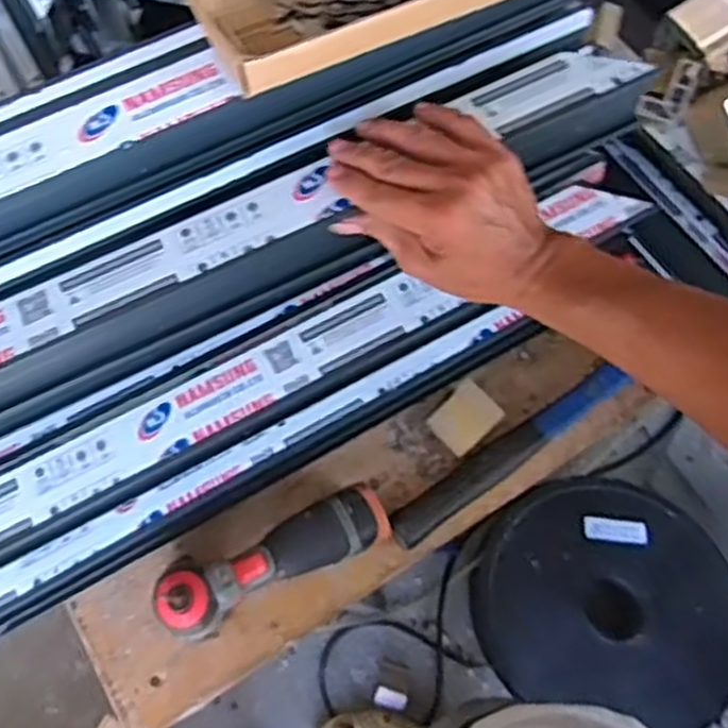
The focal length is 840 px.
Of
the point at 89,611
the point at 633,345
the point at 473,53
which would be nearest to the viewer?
the point at 633,345

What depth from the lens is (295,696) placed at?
1.346 meters

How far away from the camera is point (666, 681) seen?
1.268 m

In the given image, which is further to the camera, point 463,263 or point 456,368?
point 456,368

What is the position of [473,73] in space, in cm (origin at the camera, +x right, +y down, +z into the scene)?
(7.8, -21.3, 60.6)

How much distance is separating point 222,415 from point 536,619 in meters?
0.831

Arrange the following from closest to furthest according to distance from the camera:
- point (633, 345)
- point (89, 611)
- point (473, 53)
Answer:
1. point (633, 345)
2. point (473, 53)
3. point (89, 611)

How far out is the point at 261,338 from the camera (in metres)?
0.630

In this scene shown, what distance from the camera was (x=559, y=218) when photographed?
0.676 meters

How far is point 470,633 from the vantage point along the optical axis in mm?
1380

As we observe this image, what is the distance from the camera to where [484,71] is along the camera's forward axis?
606mm

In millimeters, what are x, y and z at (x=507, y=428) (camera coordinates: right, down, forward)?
(118, 50, 782)

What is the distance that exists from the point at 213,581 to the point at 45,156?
33.4 centimetres

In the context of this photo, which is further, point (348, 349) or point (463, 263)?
point (348, 349)

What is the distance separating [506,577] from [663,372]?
863 mm

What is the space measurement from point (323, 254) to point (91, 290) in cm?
19.5

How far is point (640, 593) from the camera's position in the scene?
4.253ft

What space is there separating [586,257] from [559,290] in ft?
0.103

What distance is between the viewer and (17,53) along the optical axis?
2.014 ft

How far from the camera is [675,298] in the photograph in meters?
0.497

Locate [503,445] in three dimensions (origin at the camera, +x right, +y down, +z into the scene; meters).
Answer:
(0.114, 0.064, 0.778)

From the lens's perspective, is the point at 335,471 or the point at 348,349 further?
the point at 335,471

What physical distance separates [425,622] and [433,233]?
0.986 meters
